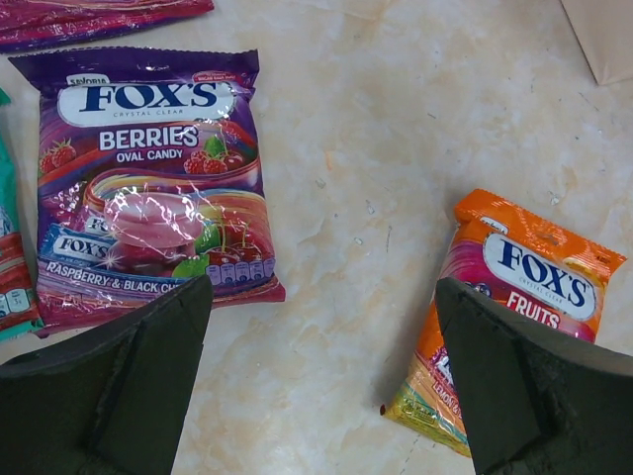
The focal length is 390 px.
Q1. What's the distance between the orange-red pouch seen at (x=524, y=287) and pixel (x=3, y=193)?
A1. Around 31.6 centimeters.

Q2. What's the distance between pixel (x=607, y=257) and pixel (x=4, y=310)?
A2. Around 38.2 centimeters.

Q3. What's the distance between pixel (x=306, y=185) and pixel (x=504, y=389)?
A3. Around 19.2 centimeters.

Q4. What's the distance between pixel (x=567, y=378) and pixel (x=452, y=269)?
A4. Around 18.7 centimeters.

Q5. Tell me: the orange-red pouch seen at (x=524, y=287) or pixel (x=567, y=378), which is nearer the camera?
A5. Pixel (x=567, y=378).

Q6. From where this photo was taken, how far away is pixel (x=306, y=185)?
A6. Around 26.3 centimeters.

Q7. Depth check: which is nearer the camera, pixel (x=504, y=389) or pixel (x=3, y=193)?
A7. Pixel (x=504, y=389).

